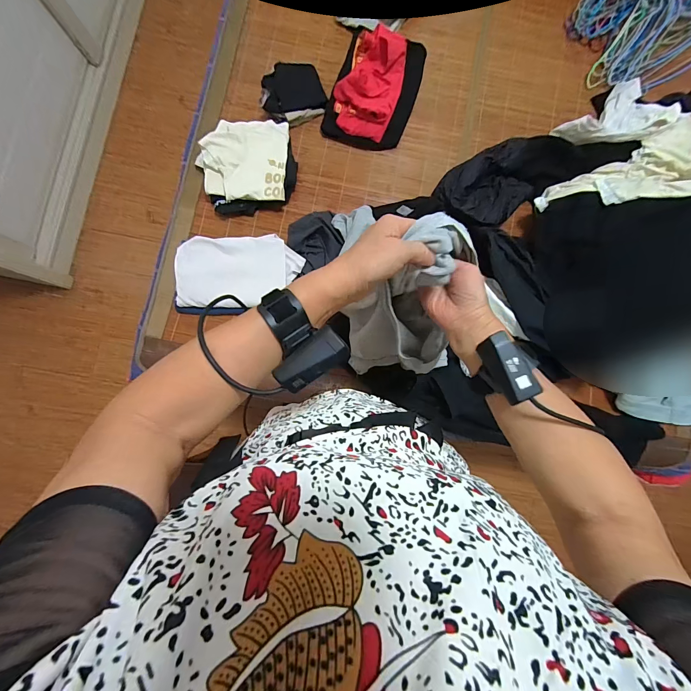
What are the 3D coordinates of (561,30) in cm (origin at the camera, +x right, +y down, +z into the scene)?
(63.6, -92.7, 98.6)

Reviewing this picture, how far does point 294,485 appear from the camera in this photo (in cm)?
21.1

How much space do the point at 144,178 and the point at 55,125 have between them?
0.302 meters

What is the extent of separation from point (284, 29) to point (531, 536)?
131.8 centimetres

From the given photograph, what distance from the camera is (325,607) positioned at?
0.158m

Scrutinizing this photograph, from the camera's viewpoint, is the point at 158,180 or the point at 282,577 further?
the point at 158,180

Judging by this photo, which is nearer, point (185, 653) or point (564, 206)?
point (185, 653)

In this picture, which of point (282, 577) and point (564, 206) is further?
point (564, 206)

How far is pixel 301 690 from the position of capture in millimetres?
129

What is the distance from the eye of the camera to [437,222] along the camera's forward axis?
35.6 centimetres

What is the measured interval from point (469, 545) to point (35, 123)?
1768 millimetres

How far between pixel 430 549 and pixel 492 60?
1.280m

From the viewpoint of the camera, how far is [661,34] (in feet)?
3.085

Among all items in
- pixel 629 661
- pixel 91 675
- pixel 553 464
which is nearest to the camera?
pixel 91 675

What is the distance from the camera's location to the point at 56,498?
0.201 metres

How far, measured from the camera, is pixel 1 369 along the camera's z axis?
1.373m

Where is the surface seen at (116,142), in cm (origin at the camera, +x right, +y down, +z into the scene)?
(-98.3, -87.3, 143.8)

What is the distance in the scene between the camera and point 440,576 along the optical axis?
0.581ft

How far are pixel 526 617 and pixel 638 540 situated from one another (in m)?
0.171

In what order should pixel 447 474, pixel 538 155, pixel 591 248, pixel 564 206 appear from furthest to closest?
1. pixel 538 155
2. pixel 564 206
3. pixel 591 248
4. pixel 447 474

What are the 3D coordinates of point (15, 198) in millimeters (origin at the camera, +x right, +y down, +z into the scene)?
(-1170, -519, 1184)

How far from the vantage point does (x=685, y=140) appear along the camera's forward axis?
799mm
